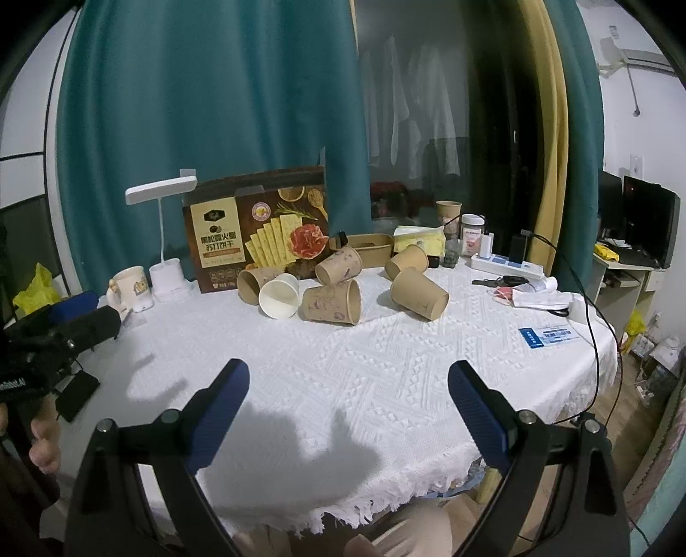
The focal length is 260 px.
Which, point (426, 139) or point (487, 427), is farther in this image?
point (426, 139)

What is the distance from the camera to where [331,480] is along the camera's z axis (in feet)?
0.650

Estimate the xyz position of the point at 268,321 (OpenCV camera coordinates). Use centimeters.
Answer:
(-14.1, 6.3, 45.6)

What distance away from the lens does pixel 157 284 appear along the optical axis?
0.542 m

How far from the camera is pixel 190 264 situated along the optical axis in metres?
0.656

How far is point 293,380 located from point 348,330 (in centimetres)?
13.2

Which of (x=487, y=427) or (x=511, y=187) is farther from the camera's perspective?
(x=511, y=187)

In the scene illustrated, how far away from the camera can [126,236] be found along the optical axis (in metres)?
0.544

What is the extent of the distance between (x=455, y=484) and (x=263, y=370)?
1.000 feet

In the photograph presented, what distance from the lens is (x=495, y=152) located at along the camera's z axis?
96.1 cm

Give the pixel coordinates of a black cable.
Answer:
(588, 317)

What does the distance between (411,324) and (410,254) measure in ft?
0.637

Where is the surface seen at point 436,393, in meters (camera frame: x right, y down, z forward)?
(0.109, 0.129, 0.288)

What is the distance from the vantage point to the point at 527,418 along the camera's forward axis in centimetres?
6.4

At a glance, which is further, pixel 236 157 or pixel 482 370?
pixel 236 157

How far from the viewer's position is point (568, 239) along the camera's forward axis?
29.87 inches

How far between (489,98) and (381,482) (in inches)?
55.79

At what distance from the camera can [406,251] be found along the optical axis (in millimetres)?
573
